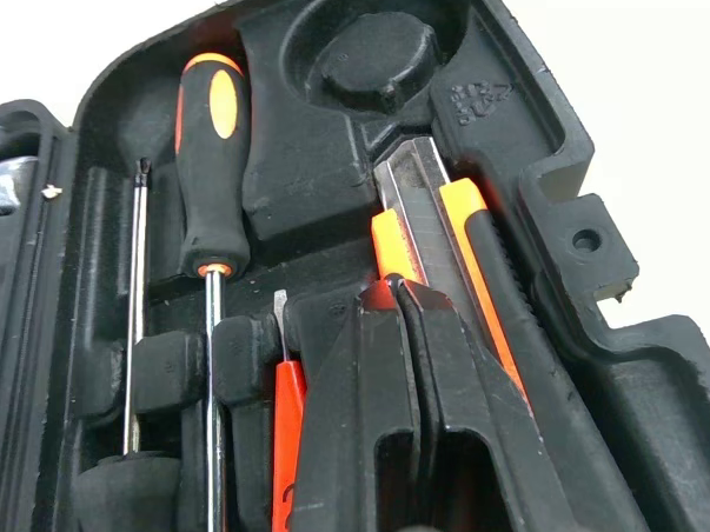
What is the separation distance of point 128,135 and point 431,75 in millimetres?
104

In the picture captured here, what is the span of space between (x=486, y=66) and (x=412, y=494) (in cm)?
10.6

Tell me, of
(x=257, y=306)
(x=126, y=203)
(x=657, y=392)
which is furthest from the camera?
(x=126, y=203)

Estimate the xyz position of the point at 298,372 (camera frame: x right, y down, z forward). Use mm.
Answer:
(-13, 24, 103)

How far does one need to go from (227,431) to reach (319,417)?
5.4 cm

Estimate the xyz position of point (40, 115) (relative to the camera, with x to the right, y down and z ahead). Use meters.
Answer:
(-0.115, -0.055, 0.169)

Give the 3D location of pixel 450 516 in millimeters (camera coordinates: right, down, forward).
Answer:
(13, 35, 63)

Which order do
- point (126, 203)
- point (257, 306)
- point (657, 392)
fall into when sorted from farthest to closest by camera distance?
point (126, 203)
point (257, 306)
point (657, 392)

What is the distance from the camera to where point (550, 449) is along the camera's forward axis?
0.080 metres

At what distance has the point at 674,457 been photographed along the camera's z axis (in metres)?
0.074

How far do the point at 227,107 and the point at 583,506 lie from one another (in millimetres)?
136

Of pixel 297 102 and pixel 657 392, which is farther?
pixel 297 102

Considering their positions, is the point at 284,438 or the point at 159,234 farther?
the point at 159,234

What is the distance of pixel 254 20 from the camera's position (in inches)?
6.18

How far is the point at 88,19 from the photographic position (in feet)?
0.739

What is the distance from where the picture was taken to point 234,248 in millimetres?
122

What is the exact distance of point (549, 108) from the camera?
10.7cm

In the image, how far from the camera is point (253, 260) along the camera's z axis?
13.0 centimetres

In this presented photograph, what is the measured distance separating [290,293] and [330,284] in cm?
1.6

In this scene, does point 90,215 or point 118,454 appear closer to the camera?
point 118,454

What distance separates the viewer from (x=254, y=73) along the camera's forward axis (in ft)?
0.479

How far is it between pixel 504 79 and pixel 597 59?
0.040 metres

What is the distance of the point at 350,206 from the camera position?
12.0 centimetres
